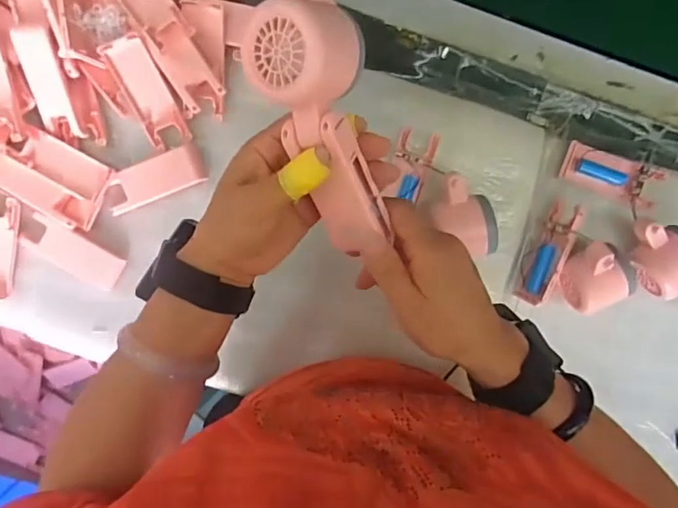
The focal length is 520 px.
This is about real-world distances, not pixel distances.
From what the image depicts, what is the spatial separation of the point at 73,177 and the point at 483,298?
1.299ft

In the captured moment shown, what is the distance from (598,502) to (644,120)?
41.1 centimetres

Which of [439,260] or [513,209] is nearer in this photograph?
[439,260]

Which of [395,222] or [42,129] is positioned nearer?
[395,222]

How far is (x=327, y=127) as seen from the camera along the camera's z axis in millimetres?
304

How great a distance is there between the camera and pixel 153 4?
0.461 metres

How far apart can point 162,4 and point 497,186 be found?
360mm

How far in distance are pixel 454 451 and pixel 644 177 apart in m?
0.372

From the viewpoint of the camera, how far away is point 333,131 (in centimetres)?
30.5

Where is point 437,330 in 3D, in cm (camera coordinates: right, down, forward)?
(6.5, 5.1, 34.2)

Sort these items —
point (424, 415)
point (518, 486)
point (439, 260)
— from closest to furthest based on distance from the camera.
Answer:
point (518, 486) < point (424, 415) < point (439, 260)

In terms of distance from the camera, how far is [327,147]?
0.311 m

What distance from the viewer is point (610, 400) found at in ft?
1.929

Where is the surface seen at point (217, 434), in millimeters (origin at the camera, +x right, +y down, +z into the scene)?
(-67, 99, 286)

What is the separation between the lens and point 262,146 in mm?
337

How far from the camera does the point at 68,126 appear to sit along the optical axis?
0.504 meters

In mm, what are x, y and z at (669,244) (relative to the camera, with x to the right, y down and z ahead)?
(313, -9, 491)

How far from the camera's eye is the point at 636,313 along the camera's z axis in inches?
22.53

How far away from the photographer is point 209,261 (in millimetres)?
350

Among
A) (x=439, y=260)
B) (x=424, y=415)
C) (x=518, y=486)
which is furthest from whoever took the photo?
(x=439, y=260)

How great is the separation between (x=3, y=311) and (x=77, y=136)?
0.192m

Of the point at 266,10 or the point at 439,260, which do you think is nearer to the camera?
the point at 266,10
